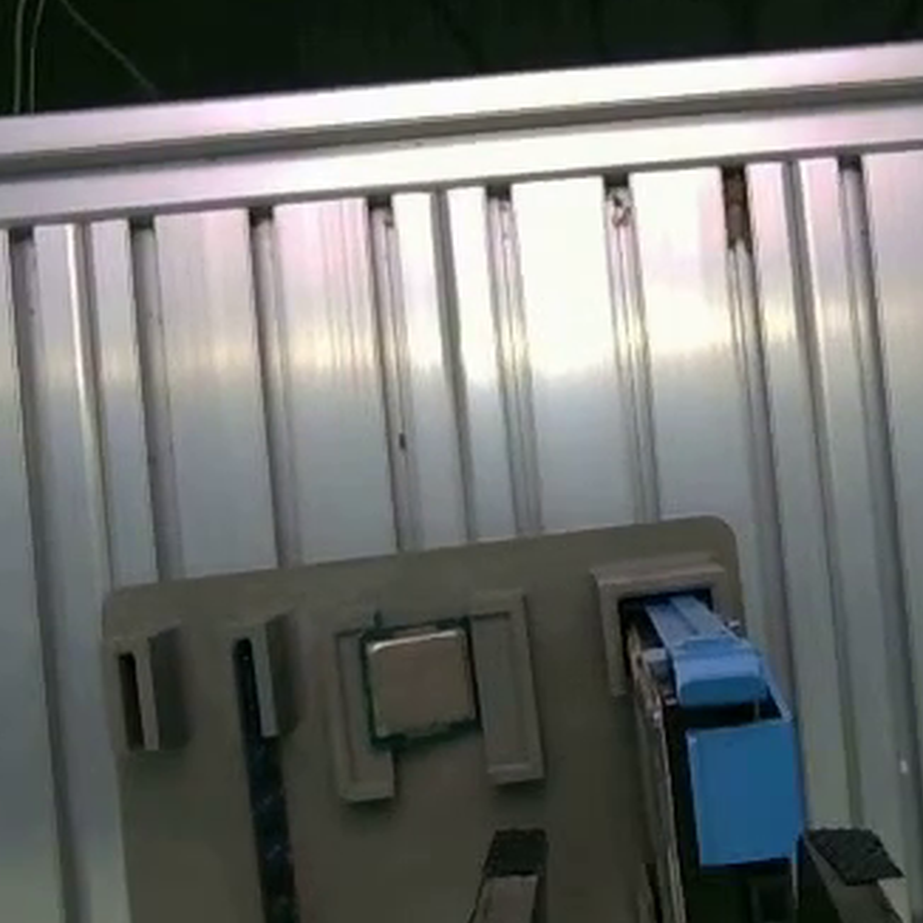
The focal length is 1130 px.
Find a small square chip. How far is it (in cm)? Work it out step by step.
Position in the image: (414, 683)
Edge pixels: (414, 629), (426, 736)
Size in pixels = sqrt((426 - 414)^2 + (736 - 629)^2) = 108 px
Real size ≈ 3.4 cm
Depth = focal length * real size / size in pixels = 1130 * 3.4 / 108 = 35.6 cm
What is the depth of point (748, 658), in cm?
21.6
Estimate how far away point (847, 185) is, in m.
0.39
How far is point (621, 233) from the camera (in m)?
0.39
